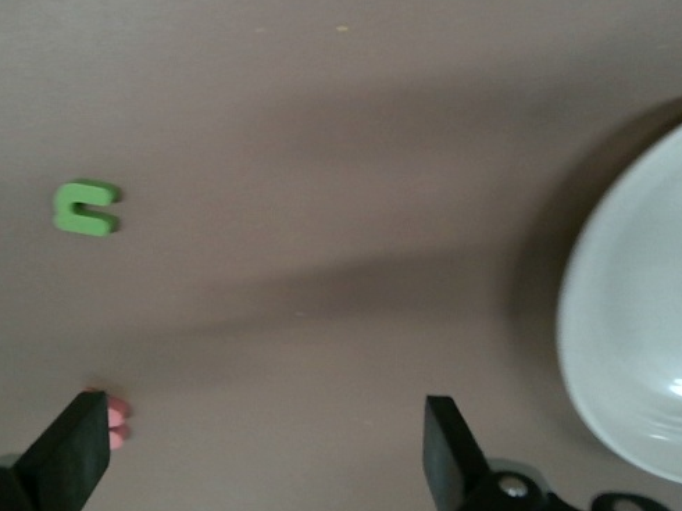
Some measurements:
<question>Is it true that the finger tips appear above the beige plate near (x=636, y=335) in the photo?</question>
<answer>No.</answer>
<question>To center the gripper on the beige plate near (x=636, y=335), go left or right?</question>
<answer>I'd say right.</answer>
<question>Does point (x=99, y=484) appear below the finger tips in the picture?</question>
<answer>Yes.</answer>
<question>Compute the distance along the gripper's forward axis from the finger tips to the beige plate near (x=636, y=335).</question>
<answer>It's 8.8 cm.</answer>
